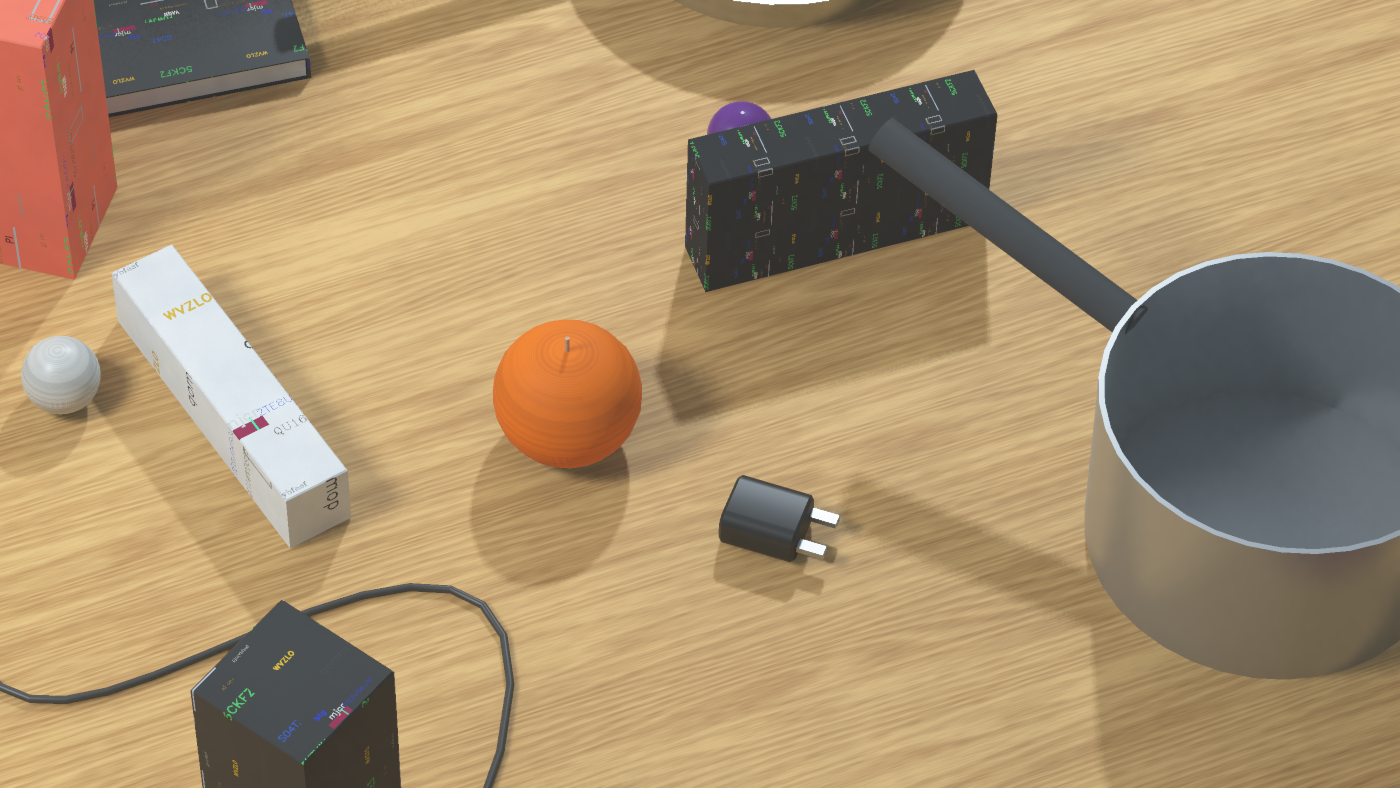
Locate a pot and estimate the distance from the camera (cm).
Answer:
(1229, 442), 236.8 cm

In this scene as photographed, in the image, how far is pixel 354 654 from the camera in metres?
2.01

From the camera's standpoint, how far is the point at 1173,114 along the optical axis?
2524 millimetres

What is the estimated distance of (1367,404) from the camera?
7.763ft

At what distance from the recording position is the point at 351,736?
6.577 ft

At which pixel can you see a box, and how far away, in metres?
(232, 396), 2.324 metres

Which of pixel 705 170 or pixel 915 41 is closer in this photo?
pixel 705 170

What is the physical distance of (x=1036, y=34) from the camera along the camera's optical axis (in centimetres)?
256.2

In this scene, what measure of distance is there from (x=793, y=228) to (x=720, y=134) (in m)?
0.07

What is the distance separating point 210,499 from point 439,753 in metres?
0.21

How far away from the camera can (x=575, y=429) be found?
7.555 feet

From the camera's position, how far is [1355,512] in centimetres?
234.0

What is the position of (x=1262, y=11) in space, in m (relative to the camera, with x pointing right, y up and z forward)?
(0.335, 0.228, 2.578)

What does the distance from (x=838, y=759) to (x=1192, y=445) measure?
285 millimetres

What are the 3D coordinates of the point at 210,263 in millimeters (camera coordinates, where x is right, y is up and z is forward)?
(-275, 73, 2438)

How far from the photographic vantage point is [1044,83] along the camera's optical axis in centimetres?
253.8

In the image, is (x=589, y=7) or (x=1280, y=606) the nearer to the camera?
(x=1280, y=606)

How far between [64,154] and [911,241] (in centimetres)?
47.9

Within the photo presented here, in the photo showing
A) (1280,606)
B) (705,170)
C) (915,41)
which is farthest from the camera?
(915,41)
